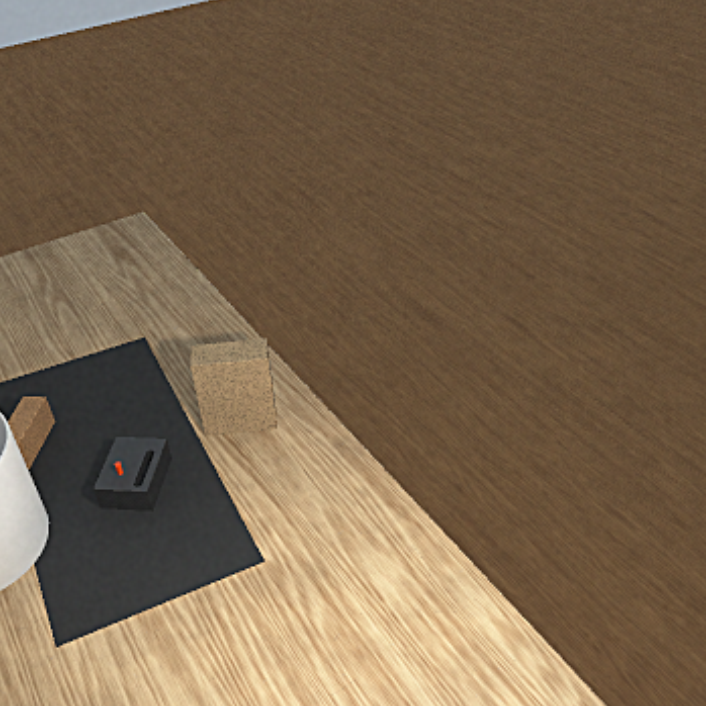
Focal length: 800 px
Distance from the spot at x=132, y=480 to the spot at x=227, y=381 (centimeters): 17.0 cm
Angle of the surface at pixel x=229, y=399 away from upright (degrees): 0°
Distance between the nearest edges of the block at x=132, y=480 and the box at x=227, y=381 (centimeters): 5.6 cm
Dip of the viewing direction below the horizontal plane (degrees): 38°
